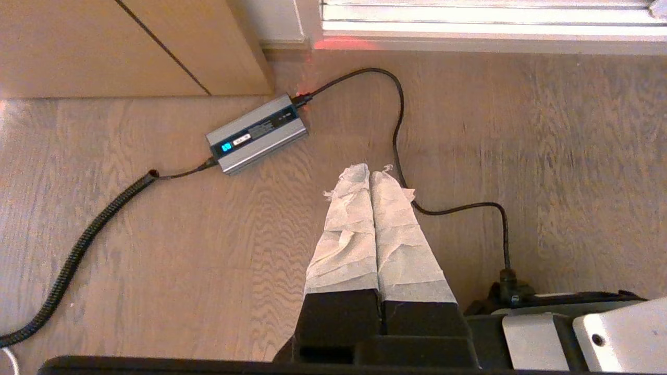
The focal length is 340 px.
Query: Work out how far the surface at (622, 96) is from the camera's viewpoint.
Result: about 32.2 in
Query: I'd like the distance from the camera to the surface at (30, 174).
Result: about 33.4 in
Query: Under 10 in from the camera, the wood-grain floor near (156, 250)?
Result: no
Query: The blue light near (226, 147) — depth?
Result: about 30.6 in
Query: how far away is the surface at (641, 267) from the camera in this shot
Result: about 30.1 in
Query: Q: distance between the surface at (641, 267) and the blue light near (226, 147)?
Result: about 39.0 in
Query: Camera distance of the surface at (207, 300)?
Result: about 31.3 in
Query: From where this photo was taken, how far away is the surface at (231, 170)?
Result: about 31.0 in
